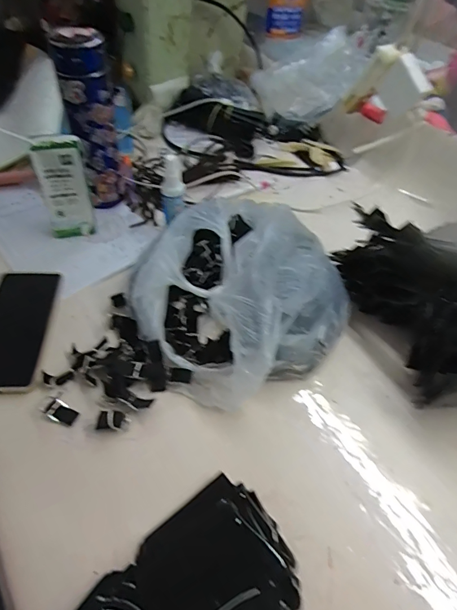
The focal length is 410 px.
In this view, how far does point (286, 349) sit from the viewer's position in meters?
0.41

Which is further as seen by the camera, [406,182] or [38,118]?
[38,118]

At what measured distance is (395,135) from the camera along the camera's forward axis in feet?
2.14

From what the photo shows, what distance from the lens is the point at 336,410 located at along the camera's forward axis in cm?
43.4

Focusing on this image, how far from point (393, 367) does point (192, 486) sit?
26.0cm

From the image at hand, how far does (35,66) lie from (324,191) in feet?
1.85

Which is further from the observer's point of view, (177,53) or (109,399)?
(177,53)

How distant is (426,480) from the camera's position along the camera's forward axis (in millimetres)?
389

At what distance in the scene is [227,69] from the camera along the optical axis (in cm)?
93.4

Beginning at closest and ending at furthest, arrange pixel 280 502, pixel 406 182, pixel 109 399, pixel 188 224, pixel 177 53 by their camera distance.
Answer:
pixel 280 502 → pixel 109 399 → pixel 188 224 → pixel 406 182 → pixel 177 53

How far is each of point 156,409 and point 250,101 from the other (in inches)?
27.36

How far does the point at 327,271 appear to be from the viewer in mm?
464

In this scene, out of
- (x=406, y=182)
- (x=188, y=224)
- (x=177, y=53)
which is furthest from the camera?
(x=177, y=53)

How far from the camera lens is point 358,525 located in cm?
36.0

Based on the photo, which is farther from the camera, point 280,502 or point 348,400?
point 348,400

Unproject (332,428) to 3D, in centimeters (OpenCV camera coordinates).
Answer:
(10.6, 12.6, 41.7)

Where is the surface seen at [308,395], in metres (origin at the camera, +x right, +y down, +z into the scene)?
(0.086, 0.098, 0.440)

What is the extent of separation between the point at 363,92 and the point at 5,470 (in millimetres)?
719

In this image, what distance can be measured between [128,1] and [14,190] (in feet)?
1.17

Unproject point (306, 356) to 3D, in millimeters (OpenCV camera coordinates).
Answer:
(81, 54, 424)

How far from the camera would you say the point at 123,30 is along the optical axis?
711mm

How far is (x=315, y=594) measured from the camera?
12.67 inches

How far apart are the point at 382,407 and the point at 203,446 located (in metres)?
0.20
